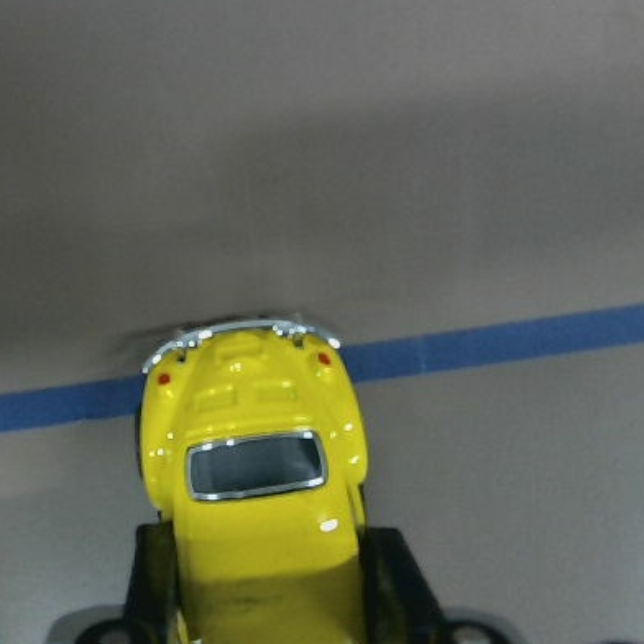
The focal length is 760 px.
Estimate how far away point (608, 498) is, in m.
0.194
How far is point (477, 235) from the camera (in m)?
0.169
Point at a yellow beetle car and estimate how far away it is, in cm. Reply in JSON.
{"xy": [253, 446], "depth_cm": 15.1}
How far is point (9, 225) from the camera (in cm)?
16.5
